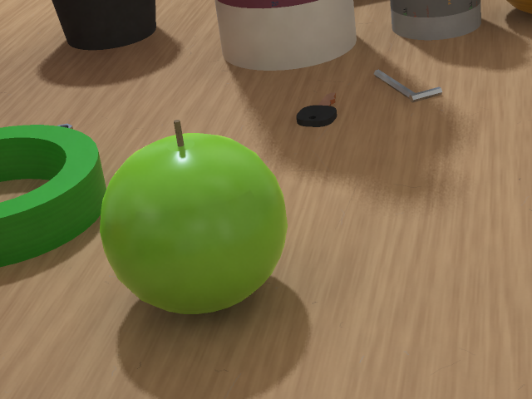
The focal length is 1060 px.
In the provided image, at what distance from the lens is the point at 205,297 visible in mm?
397

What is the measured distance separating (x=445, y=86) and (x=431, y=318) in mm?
230

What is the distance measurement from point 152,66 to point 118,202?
0.989 ft

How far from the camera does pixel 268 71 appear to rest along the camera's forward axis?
654mm

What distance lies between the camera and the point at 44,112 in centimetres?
63.7

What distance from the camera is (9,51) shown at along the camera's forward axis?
74.8 cm

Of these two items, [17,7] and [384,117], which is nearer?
[384,117]

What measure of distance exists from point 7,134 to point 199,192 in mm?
200

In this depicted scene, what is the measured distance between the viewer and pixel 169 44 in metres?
0.720

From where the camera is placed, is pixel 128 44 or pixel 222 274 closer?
pixel 222 274

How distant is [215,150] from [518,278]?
13.1 cm

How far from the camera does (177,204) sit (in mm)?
385

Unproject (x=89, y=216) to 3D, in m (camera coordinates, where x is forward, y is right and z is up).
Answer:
(0.500, -0.084, -0.008)

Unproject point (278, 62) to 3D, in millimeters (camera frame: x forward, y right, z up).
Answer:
(651, 8, 84)

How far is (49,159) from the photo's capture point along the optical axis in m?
0.544

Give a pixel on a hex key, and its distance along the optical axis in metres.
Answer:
(406,90), 0.592 metres

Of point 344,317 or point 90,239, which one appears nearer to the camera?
point 344,317

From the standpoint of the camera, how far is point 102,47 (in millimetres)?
726
